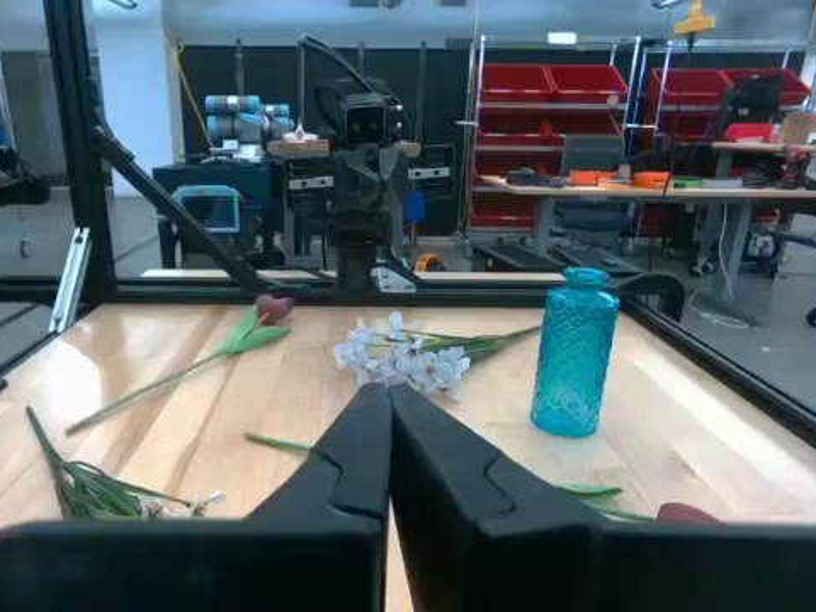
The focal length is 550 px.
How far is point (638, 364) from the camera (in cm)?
57.5
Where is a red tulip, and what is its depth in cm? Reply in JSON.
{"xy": [272, 306], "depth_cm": 68.0}
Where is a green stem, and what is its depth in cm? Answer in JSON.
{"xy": [118, 405], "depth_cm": 49.2}
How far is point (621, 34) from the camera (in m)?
4.203
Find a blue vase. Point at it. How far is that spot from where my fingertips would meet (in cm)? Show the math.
Where the fingertips would meet: pixel (391, 401), depth ≈ 10.9 cm
Blue vase: pixel (582, 306), depth ≈ 41.7 cm
Forward = object depth - fingertip depth = 41.7 - 10.9 = 30.8 cm
Right of the fingertips ≈ 17.6 cm
Down from the fingertips ≈ -1.9 cm
Straight-line distance = √(forward² + right² + down²) = √(30.8² + 17.6² + (-1.9)²) = 35.5 cm
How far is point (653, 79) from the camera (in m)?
4.165
